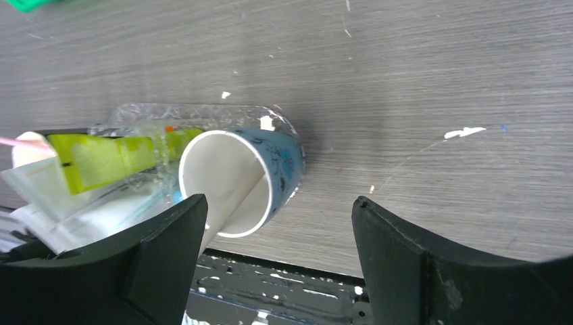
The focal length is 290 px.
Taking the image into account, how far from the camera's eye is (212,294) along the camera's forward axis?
1.287 feet

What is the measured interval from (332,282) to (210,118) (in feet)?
0.747

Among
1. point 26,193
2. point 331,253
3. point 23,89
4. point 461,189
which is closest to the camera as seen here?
point 26,193

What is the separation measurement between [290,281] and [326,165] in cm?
14.6

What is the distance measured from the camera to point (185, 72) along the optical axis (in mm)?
340

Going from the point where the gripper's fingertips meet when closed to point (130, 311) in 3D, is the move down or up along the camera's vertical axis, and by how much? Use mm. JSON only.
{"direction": "down", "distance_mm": 20}

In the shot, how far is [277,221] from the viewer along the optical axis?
33.0 cm

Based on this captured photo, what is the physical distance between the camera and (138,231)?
0.309 feet

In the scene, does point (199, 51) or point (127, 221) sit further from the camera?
point (199, 51)

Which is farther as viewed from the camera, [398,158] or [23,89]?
[23,89]

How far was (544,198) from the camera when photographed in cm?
22.7

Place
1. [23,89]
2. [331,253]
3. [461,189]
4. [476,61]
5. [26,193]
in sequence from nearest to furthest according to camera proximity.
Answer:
[26,193] < [476,61] < [461,189] < [331,253] < [23,89]

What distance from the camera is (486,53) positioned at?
224 millimetres

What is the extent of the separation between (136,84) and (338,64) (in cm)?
26.3

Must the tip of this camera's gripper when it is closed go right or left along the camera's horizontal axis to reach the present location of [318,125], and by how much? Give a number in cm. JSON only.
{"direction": "right", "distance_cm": 3.8}

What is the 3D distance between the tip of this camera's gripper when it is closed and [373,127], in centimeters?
15.6

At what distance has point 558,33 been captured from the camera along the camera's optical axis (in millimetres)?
206

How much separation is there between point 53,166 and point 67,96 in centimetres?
28.7

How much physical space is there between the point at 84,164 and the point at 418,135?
27.2 cm

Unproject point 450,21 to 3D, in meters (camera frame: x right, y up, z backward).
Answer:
(0.132, 0.114, -0.229)

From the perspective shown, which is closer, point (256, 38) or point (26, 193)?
point (26, 193)

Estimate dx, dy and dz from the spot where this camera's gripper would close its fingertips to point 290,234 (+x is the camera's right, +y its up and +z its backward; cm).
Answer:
(1.1, -5.8, -17.7)

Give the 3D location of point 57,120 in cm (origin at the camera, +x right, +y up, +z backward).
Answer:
(-35.6, 7.3, -45.7)

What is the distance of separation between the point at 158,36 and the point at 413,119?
0.300 metres

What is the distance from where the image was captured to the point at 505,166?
0.766 feet

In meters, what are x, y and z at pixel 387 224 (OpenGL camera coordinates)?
(0.036, -0.020, -0.101)

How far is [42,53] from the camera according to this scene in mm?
438
